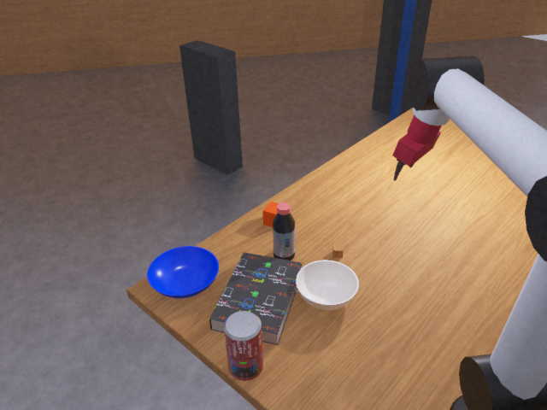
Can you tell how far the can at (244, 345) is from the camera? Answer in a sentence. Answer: The distance from the camera to the can at (244, 345) is 807 mm.
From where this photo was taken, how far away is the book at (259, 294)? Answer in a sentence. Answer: Along the camera's viewing axis, the book at (259, 294) is 1000 mm out.
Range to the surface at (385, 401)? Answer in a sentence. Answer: The z-distance from the camera to the surface at (385, 401) is 831 mm.
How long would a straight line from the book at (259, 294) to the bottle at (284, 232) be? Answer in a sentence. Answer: The distance separating the book at (259, 294) and the bottle at (284, 232) is roughly 156 mm.
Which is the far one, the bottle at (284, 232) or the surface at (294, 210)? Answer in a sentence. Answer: Depth comparison of the bottle at (284, 232) and the surface at (294, 210): the farther is the surface at (294, 210).
